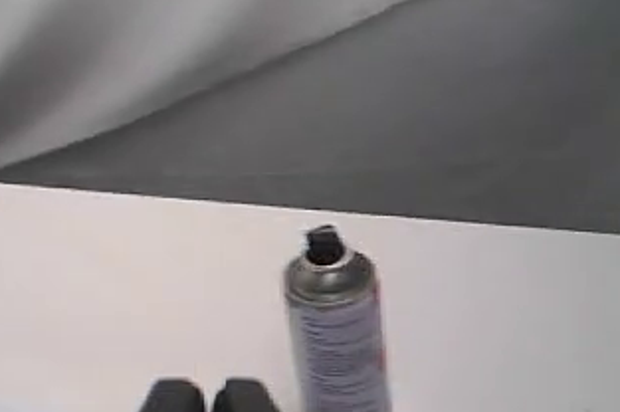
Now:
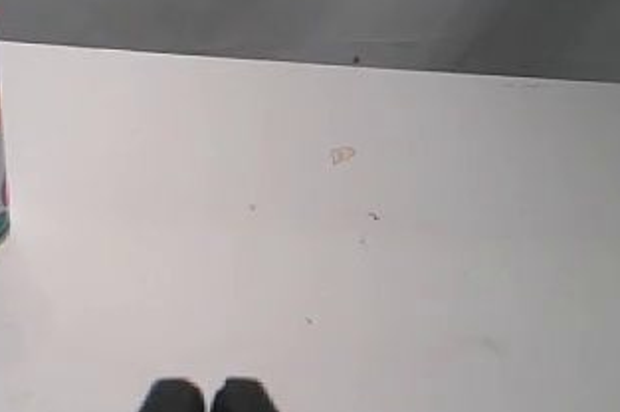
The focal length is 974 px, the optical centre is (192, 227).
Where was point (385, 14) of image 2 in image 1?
out of view
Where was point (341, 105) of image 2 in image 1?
out of view
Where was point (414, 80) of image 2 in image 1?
out of view
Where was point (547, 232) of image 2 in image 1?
out of view
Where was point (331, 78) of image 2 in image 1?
out of view
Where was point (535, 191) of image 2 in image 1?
out of view
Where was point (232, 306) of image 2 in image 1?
out of view
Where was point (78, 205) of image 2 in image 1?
[443, 401]
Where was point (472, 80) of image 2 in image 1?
out of view
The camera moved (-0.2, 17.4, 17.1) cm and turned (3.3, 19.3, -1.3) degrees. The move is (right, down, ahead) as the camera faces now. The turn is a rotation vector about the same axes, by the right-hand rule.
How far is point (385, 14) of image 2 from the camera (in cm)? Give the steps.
In image 1: out of view, so can't triangulate
Depth by eye ≈ 95.4 cm
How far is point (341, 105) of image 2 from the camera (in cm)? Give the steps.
In image 1: out of view, so can't triangulate
Depth by eye ≈ 63.4 cm
